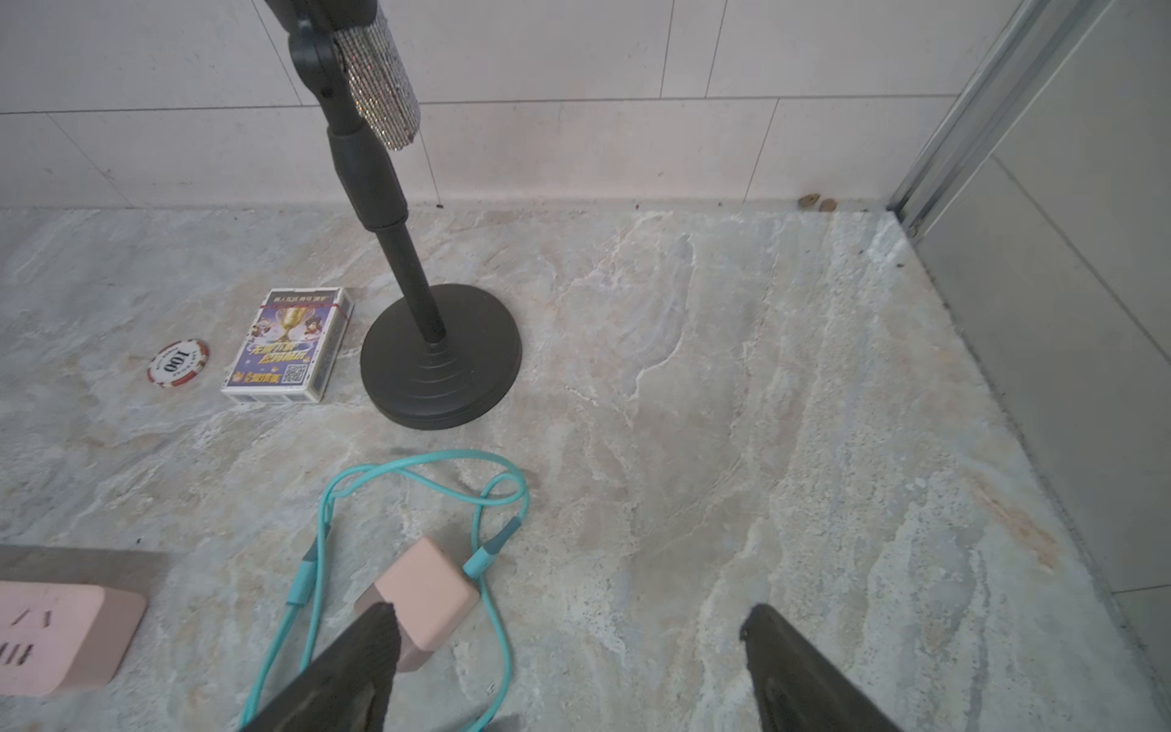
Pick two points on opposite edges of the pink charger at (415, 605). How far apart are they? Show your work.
True size ≈ 4.5 cm
Opposite edges: (384, 572), (446, 639)
Apparent size = √((446 - 384)² + (639 - 572)²) = 91 px
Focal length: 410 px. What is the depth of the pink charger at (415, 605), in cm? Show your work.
Distance = focal length × true size / apparent size = 410 × 4.5 / 91 = 20.3 cm
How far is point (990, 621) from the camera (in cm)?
21.5
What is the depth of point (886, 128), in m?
0.34
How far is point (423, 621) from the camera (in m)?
0.20
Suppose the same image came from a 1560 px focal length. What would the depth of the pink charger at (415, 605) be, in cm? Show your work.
Distance = focal length × true size / apparent size = 1560 × 4.5 / 91 = 77.1 cm
